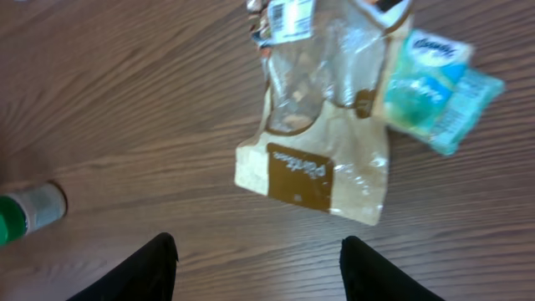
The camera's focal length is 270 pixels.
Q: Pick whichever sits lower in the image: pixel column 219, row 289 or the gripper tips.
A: pixel column 219, row 289
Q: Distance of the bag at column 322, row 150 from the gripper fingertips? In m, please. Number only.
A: 0.157
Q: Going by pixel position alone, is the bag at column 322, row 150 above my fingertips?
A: yes
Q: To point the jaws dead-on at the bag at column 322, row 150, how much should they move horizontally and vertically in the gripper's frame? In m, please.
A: 0.049 to the right; 0.029 down
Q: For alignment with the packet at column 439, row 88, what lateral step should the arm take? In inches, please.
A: 5.2 to the right
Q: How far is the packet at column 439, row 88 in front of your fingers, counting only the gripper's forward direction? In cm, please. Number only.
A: 13.4
